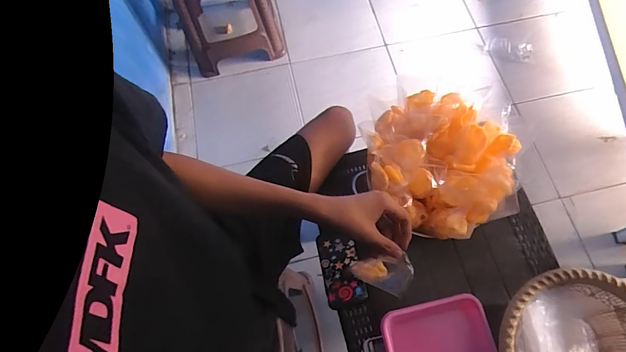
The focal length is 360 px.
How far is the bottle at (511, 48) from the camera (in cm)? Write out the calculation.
Endpoints: (483, 45), (532, 55)
Real span ~ 20.7 cm
Span in the image = sqrt((532 - 483)**2 + (55 - 45)**2) = 50 px
Distance = focal length * real span / span in the image = 360 * 20.7 / 50 = 149.0 cm
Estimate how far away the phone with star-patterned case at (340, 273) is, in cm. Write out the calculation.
Endpoints: (331, 231), (350, 306)
Real span ~ 15.3 cm
Span in the image = sqrt((350 - 331)**2 + (306 - 231)**2) = 77 px
Distance = focal length * real span / span in the image = 360 * 15.3 / 77 = 71.5 cm
